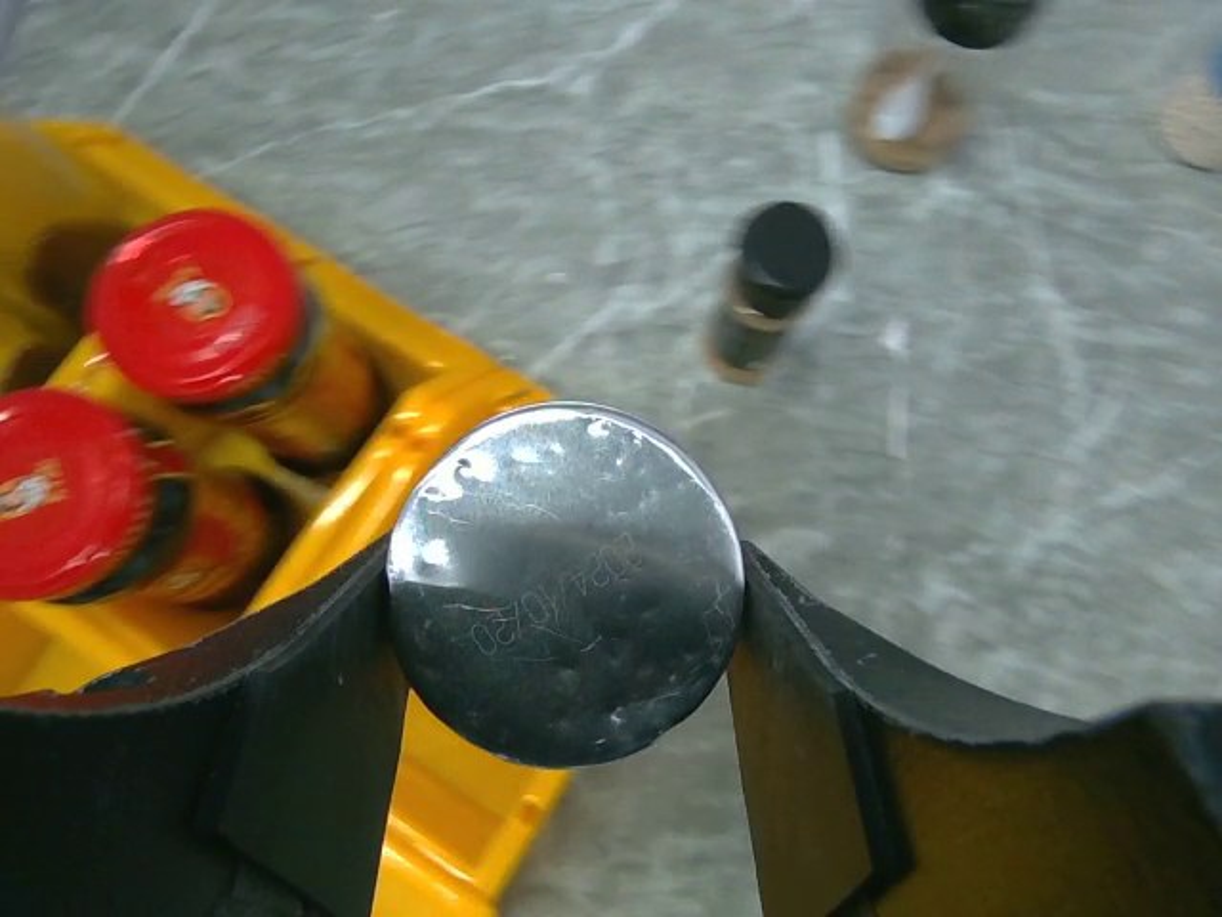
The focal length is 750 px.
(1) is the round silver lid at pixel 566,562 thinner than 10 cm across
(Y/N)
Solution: Y.
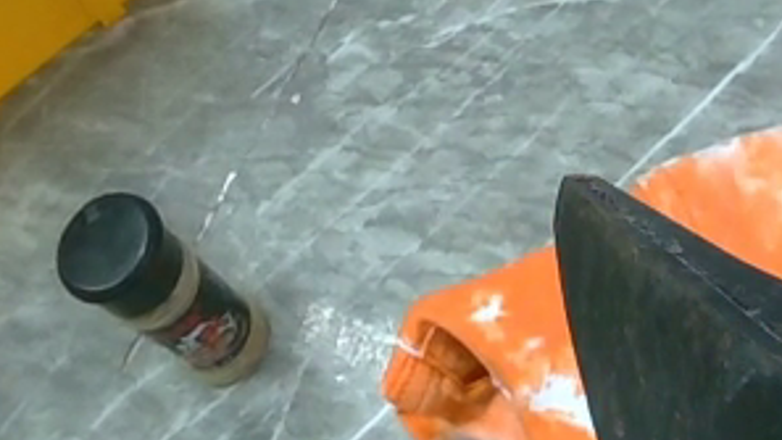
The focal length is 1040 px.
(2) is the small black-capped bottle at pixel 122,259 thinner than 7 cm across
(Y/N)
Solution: Y.
